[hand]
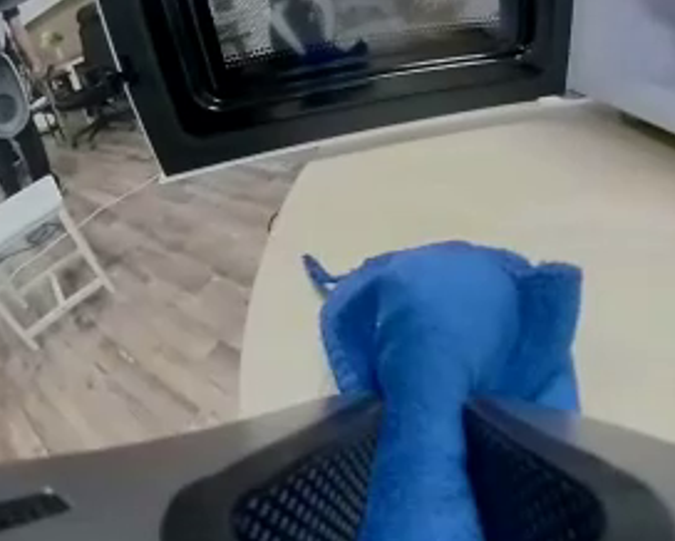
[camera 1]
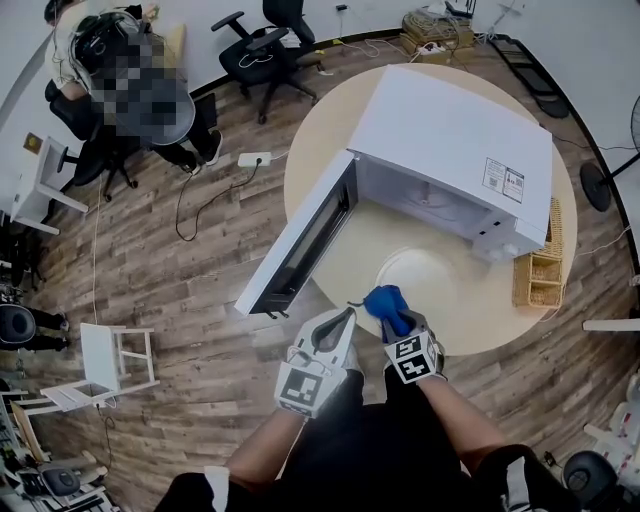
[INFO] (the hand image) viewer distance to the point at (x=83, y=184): 2.6 meters
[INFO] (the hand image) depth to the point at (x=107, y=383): 1.3 meters
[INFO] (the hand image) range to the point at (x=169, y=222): 1.9 meters
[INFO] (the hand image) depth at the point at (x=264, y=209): 1.8 meters
